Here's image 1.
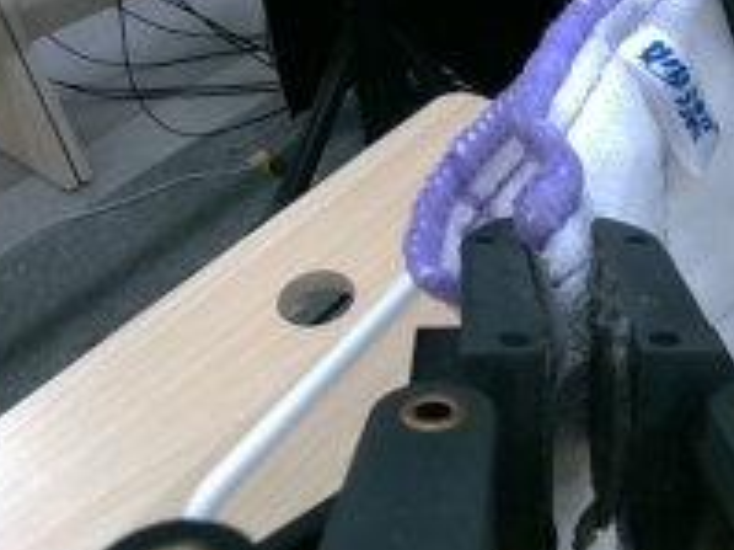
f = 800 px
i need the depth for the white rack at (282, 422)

It's roughly 0.447 m from the lens.

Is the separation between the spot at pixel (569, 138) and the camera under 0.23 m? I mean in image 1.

yes

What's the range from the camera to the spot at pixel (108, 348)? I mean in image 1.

The spot at pixel (108, 348) sits about 0.520 m away.

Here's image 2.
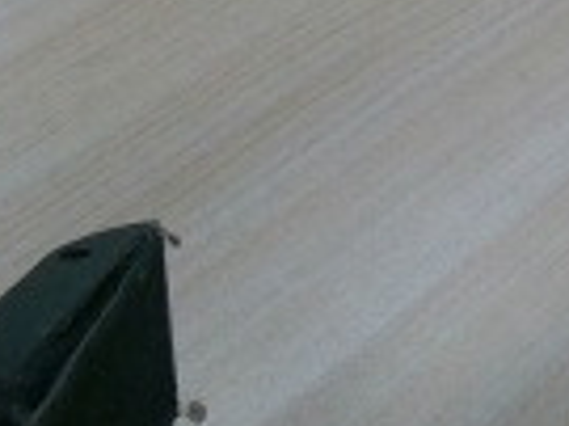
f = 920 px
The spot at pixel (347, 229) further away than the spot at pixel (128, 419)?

yes

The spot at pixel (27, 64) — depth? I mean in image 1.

It's 1.577 m away.

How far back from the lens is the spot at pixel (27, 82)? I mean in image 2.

0.161 m from the camera.

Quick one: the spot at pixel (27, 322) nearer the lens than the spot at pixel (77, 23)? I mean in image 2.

yes

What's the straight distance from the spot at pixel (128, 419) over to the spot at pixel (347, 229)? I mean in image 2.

Somewhere around 0.063 m.

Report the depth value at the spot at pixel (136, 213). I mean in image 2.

It's about 0.146 m away.

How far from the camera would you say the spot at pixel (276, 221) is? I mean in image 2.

Depth: 0.145 m.

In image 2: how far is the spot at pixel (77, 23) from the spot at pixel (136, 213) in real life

0.041 m

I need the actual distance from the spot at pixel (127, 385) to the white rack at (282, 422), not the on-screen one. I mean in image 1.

Looks like 0.105 m.

